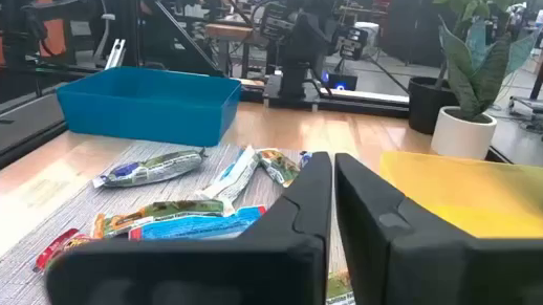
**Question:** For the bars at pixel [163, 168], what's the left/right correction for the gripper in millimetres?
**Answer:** left: 186

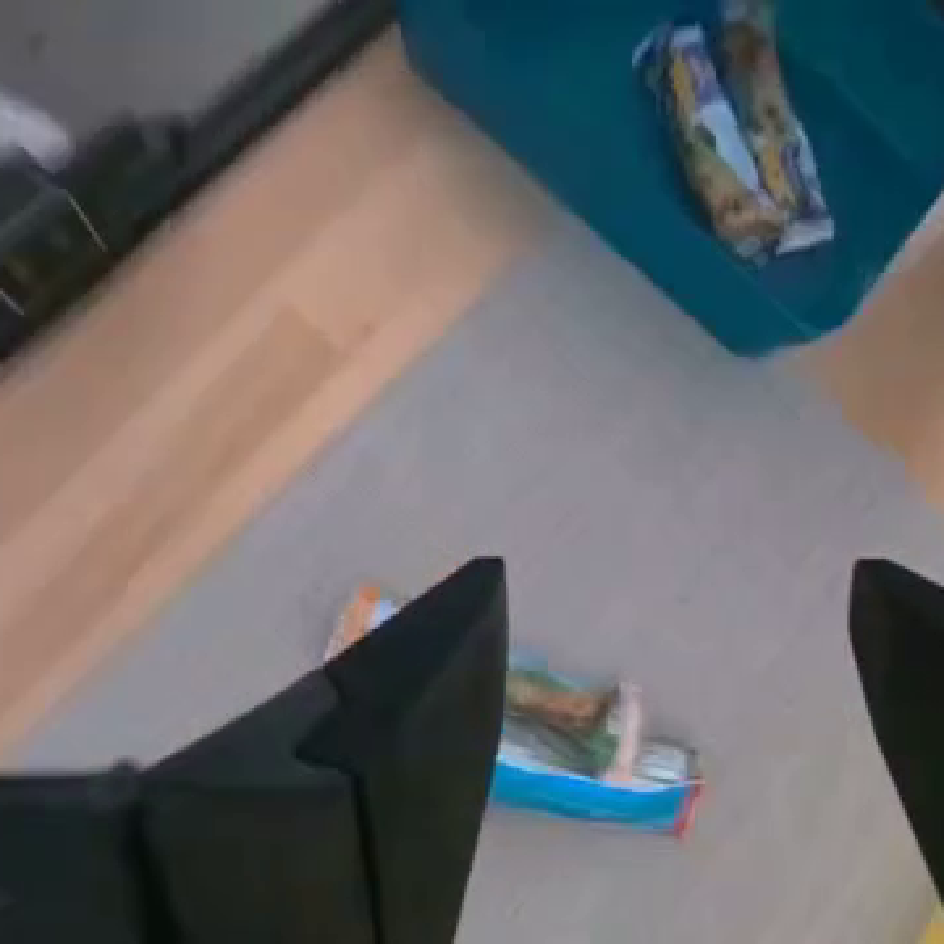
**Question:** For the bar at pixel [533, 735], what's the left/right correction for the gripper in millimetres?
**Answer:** left: 33

